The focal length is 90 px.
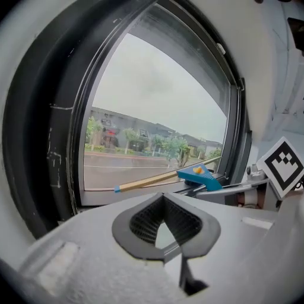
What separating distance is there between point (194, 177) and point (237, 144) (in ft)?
2.064

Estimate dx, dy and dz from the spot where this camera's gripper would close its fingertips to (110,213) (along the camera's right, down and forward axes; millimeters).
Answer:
(-55, 0, -45)

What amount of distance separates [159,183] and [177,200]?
0.231 meters

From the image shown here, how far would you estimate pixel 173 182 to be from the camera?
1.092ft

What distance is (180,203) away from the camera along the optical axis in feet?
0.255

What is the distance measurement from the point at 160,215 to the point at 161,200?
19 mm

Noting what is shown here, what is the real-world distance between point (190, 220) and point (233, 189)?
0.100 m

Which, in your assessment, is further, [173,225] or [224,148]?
[224,148]

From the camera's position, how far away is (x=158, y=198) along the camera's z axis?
9.2 centimetres

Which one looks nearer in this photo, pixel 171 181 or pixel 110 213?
pixel 110 213

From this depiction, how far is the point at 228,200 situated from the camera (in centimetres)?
9.9

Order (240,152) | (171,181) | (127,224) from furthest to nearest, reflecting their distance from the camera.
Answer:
(240,152), (171,181), (127,224)

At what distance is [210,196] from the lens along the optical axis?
0.123 m

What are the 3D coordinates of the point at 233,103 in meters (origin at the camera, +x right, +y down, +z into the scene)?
(0.612, -0.379, 0.474)

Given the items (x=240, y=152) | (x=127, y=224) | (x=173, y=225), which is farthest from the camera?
(x=240, y=152)

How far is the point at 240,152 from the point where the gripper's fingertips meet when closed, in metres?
0.714

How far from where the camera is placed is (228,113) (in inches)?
19.93

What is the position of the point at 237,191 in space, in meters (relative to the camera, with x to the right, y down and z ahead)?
(0.124, 0.060, 0.093)

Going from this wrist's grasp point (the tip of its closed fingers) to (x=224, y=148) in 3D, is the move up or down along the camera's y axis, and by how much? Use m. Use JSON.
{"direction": "up", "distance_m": 0.078}

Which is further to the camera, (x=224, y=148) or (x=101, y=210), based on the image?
(x=224, y=148)

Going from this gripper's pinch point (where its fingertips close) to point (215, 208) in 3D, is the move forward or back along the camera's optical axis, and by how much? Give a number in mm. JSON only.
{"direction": "back", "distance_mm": 50}

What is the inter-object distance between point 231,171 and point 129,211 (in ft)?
2.465

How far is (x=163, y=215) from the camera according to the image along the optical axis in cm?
9.6

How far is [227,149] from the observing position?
1.707 feet

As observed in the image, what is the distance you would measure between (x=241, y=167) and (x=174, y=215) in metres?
0.738

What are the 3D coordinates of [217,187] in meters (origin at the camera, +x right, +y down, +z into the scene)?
(0.126, 0.071, 0.141)

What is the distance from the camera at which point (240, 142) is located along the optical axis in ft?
1.536
